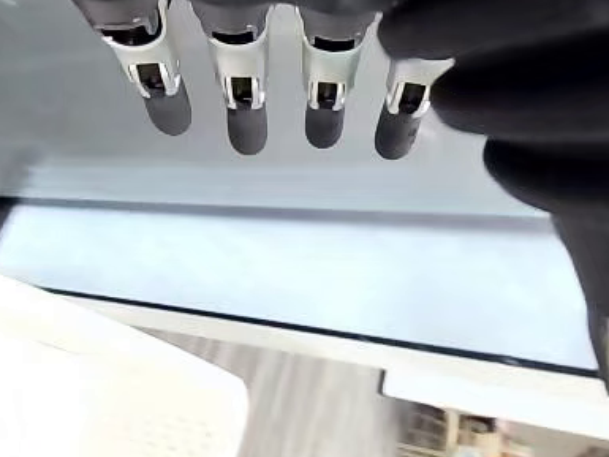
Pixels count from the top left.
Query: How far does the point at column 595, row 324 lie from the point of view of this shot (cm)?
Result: approximately 11.1 cm
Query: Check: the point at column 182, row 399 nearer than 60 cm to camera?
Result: yes
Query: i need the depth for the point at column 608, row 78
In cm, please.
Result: approximately 6.5 cm
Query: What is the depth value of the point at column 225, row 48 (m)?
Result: approximately 0.153 m
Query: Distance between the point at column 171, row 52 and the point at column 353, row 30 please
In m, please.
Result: approximately 0.059 m
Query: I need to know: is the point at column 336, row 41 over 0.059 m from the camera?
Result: yes
